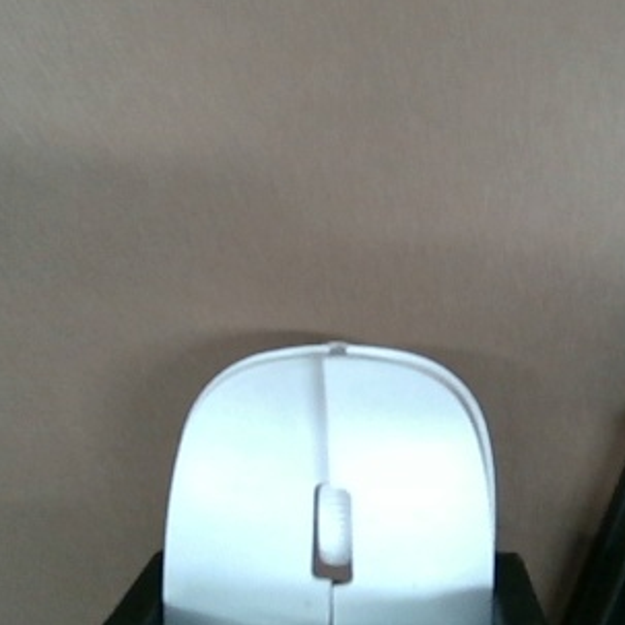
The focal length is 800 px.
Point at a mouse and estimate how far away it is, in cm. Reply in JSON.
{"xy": [331, 518], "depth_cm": 13.1}
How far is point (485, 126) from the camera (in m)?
0.153
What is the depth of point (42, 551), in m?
0.162
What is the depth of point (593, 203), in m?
0.157
